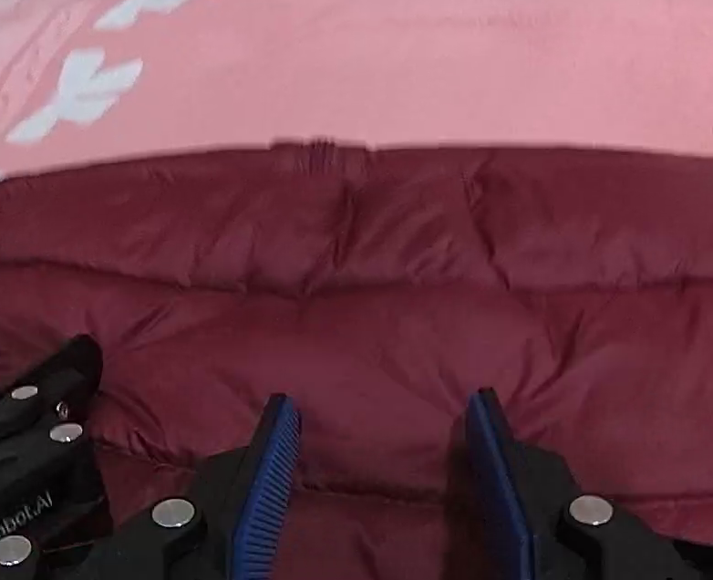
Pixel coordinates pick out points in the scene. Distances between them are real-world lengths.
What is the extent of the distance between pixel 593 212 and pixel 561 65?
18.1 centimetres

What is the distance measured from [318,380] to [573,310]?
71 millimetres

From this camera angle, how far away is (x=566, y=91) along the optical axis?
0.938ft

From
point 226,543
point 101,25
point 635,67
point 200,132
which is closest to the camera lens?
point 226,543

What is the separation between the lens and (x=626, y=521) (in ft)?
0.237

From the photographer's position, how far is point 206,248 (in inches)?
7.30

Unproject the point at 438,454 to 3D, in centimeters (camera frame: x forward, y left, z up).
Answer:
(12.7, -1.9, -3.9)

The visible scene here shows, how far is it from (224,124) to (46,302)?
0.611ft

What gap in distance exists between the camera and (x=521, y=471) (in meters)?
0.091

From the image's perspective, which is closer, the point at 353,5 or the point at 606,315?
the point at 606,315

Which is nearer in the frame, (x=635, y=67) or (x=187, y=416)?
(x=187, y=416)

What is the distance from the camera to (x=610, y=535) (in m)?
0.070

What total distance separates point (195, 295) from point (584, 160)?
0.141 metres

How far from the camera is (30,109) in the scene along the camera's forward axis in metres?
0.395

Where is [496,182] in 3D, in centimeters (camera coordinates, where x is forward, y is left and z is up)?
(18.1, -4.7, 3.6)

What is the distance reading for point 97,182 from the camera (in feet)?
0.729

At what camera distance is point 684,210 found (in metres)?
0.160

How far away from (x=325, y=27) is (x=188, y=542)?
1.234 feet

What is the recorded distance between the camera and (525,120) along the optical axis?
279 mm

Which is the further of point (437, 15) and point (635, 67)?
point (437, 15)

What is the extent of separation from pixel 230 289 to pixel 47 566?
0.117 metres

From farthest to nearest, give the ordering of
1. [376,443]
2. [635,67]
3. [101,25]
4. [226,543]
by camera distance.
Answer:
[101,25] → [635,67] → [376,443] → [226,543]

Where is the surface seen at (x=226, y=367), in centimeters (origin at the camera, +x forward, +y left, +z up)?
(14.8, 3.5, -2.1)
